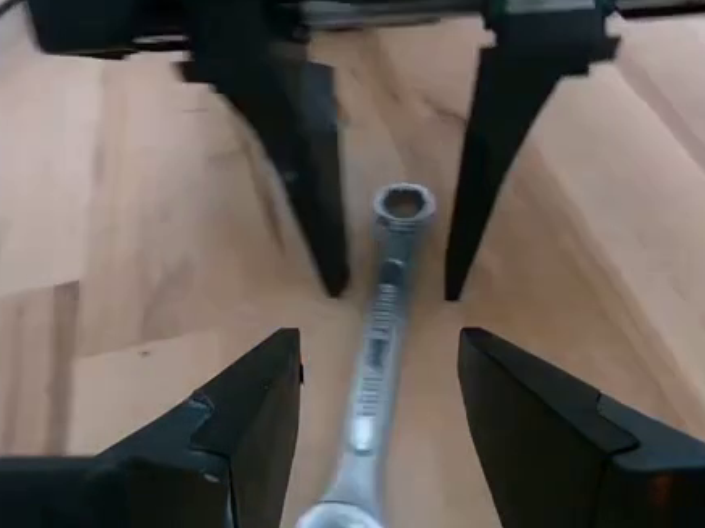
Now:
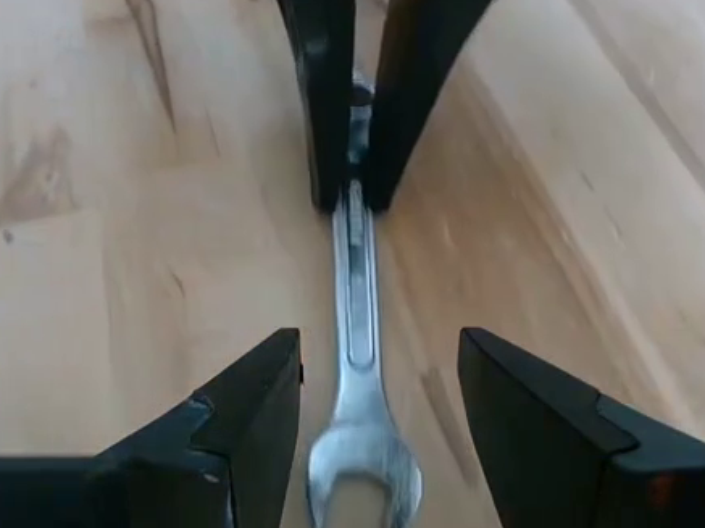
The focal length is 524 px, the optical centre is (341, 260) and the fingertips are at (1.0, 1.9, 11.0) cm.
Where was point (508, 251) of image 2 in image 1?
[599, 363]
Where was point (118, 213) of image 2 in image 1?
[234, 334]
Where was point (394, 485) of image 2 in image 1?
out of view
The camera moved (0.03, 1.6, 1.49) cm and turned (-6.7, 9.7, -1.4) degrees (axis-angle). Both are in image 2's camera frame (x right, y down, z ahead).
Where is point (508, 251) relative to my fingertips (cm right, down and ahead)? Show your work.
Same point in image 1: (599, 363)
Lens distortion: small
With the camera's turn undone = (599, 363) rotated by (6.7, -9.7, 1.4) degrees = (492, 301)
Shift in y = 301 - 251 = 50 px
Pixels from centre = 301 - 260 = 41 px
Depth = (focal length * move down - pixels from centre * move ahead) / shift = (524 * 1.6 - 41 * 1.49) / 50 = (838.4 - 61.09) / 50 = 777.31 / 50 = 15.5 cm
Right of the camera = (x - centre x) * depth / focal length = (508 - 341) * 15.5 / 524 = 4.9 cm
Down from the camera = (y - centre y) * depth / focal length = (251 - 260) * 15.5 / 524 = -0.3 cm
Offset = (right, down, depth) - fingertips = (4.9, -0.3, 15.5) - (1.0, 1.9, 11.0) = (3.9, -2.2, 4.5) cm
Between the fingers? no
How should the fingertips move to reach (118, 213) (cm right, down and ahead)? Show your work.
Same point in image 1: (234, 334)
Lens distortion: small
With the camera's turn undone = (234, 334) rotated by (6.7, -9.7, 1.4) degrees = (138, 270)
Shift in y = 270 - 213 = 57 px
Pixels from centre = 270 - 260 = 10 px
Depth = (focal length * move down - pixels from centre * move ahead) / shift = (524 * 1.6 - 10 * 1.49) / 57 = (838.4 - 14.9) / 57 = 823.5 / 57 = 14.4 cm
Right of the camera = (x - centre x) * depth / focal length = (118 - 341) * 14.4 / 524 = -6.1 cm
Down from the camera = (y - centre y) * depth / focal length = (213 - 260) * 14.4 / 524 = -1.3 cm
Offset = (right, down, depth) - fingertips = (-6.1, -1.3, 14.4) - (1.0, 1.9, 11.0) = (-7.1, -3.2, 3.4) cm
Between the fingers? no
